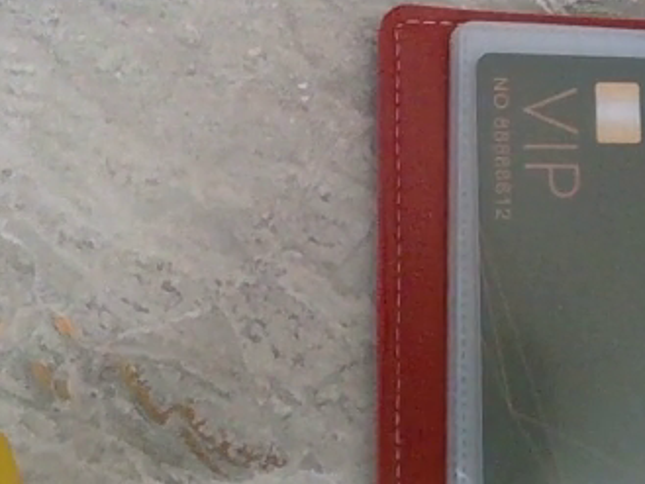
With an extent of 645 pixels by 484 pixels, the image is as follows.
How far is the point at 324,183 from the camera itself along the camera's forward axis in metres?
0.141

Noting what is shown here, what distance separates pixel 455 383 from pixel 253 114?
6.0 cm

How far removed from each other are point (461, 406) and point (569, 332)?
0.075 feet

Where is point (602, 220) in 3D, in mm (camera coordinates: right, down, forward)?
(50, -4, 133)

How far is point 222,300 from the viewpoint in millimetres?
140

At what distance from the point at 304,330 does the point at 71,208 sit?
0.046 m

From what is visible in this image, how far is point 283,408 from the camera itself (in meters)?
0.141

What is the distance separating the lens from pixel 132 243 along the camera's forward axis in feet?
0.457

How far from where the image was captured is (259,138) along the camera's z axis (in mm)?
140

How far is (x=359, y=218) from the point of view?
0.141 m

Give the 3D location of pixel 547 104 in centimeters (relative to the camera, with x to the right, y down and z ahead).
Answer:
(4.0, -2.4, 13.2)

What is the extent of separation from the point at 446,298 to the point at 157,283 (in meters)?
0.051

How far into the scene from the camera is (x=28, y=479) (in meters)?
0.138

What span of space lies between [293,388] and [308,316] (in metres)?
0.013

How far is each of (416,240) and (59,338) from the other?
0.212 ft

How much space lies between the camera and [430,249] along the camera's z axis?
135 millimetres

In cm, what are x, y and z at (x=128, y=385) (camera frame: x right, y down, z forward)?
(-3.4, 2.5, 13.9)

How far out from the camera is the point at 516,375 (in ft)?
0.434
